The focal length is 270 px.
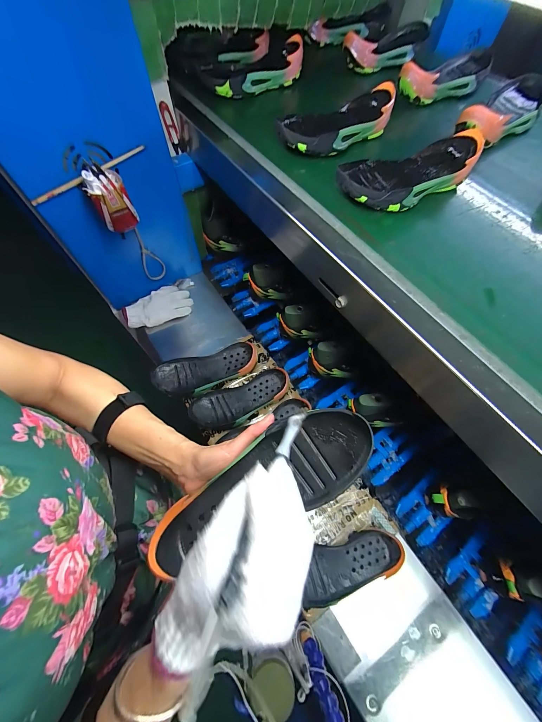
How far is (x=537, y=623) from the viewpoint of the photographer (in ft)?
1.76

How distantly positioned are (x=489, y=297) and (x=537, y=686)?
700mm

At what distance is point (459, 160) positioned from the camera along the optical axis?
0.45 m

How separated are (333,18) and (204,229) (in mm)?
551

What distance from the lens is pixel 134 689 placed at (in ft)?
0.72

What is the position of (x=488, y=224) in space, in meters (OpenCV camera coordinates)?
(0.326, -0.204, 0.412)

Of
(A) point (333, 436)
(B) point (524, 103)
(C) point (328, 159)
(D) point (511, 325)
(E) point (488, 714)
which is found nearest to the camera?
(A) point (333, 436)

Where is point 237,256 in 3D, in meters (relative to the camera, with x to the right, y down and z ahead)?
(-0.112, -0.345, 0.906)

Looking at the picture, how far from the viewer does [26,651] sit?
15.8 centimetres

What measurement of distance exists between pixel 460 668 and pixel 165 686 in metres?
1.10

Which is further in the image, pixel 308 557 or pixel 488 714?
pixel 488 714

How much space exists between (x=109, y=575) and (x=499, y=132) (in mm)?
849

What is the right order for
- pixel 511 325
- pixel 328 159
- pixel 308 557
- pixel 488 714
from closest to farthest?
pixel 308 557 → pixel 511 325 → pixel 328 159 → pixel 488 714

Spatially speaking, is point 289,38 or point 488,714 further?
point 488,714

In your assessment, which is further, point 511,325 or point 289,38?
point 289,38

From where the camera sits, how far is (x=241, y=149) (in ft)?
1.60

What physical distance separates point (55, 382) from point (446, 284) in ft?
1.65

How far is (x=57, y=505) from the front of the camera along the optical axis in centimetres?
19.1

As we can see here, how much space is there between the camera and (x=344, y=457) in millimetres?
277

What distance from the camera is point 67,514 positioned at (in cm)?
19.7

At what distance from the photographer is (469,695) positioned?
76.9 cm

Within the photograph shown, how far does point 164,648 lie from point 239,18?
0.91 meters

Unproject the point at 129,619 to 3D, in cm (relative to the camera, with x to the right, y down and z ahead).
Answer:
(-15.7, 28.6, 30.4)
